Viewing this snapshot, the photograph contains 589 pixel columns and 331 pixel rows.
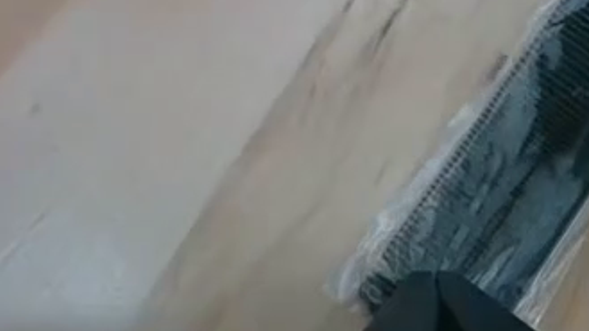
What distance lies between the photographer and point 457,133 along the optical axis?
0.097m

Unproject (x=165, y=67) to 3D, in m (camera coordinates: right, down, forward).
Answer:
(-0.019, -0.015, 0.095)

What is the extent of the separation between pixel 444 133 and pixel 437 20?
21 mm

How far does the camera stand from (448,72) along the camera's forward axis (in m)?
0.099

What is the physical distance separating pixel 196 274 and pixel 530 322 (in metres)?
0.055

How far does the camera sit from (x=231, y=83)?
0.310 feet

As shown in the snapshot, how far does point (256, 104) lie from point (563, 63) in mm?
56

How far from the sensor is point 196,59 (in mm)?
95

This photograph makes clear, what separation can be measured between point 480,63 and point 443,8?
1.2cm

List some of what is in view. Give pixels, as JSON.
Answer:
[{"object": "clear wrapper", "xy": [554, 158]}]

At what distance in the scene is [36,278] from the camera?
0.279 ft

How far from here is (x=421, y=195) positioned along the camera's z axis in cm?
9.4

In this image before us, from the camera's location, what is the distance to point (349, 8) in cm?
10.0

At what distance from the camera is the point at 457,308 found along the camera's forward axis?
0.275 ft

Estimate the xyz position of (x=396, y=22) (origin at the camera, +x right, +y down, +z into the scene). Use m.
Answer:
(0.018, -0.025, 0.101)
